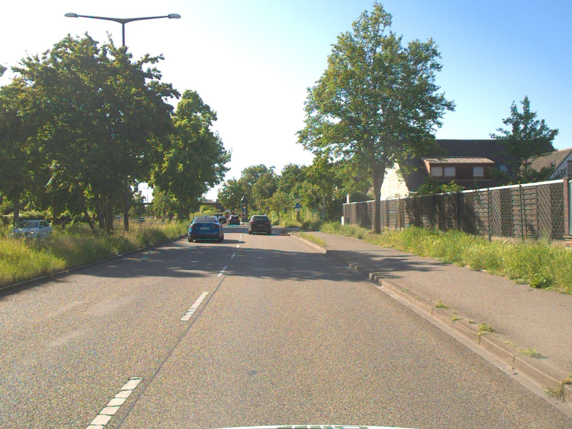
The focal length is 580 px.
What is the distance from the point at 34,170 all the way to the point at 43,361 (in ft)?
175

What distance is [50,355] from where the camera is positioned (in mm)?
6366

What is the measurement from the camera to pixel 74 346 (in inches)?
266

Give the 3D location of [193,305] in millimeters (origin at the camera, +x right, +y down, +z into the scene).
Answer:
(-1565, 1472, 9816)

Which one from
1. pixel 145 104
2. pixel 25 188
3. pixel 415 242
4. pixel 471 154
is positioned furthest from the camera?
pixel 25 188

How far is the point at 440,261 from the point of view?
16.4 meters

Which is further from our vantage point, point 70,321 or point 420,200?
point 420,200

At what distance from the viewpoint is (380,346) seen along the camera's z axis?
22.6 ft

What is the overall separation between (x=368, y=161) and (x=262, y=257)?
1062 centimetres

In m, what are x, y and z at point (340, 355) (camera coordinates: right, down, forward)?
(0.61, 1.51, 6.47)

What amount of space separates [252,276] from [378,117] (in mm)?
18073

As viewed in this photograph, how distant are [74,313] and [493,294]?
22.6ft

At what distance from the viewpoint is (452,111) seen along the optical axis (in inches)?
1314

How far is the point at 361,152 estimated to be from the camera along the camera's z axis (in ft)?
109

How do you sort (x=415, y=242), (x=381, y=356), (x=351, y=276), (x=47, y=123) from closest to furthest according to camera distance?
(x=381, y=356)
(x=351, y=276)
(x=415, y=242)
(x=47, y=123)

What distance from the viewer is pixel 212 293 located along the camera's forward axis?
11146 mm

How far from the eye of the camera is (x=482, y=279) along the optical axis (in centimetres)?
1197

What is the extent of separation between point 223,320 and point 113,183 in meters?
18.0

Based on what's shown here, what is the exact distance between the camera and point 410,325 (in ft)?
26.5

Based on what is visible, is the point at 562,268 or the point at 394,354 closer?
the point at 394,354

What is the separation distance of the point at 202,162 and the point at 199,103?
20.5 feet

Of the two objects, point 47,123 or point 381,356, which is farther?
point 47,123

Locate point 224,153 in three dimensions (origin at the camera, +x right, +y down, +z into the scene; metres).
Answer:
(-7.54, -7.11, 71.17)
